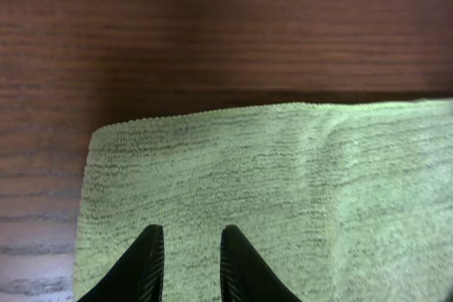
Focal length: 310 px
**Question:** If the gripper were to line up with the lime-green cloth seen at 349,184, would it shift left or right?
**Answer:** right

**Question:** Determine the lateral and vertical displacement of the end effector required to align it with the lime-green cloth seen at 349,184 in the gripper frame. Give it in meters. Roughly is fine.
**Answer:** right: 0.10, then down: 0.04

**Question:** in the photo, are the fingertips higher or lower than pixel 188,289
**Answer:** higher

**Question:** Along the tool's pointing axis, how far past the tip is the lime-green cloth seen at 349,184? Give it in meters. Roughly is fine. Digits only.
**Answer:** 0.08

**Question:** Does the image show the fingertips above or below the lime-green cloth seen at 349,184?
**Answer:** below

